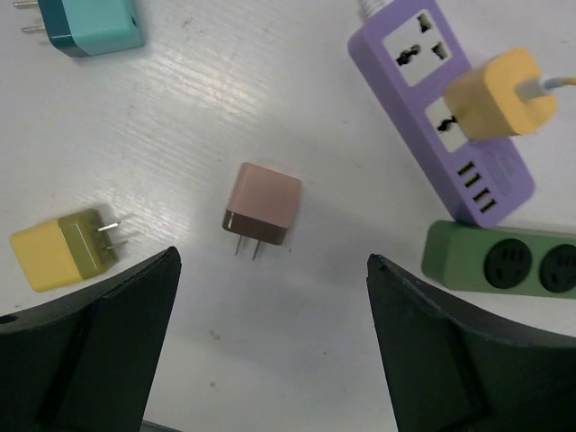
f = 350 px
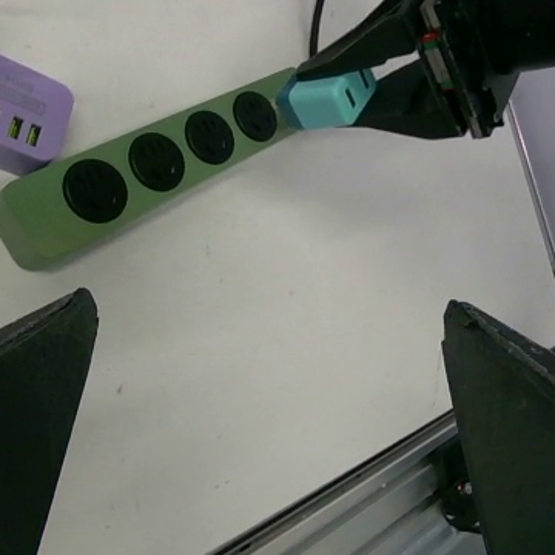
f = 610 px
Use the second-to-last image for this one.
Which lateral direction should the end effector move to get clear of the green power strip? Left.
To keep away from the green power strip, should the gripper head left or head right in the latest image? Right.
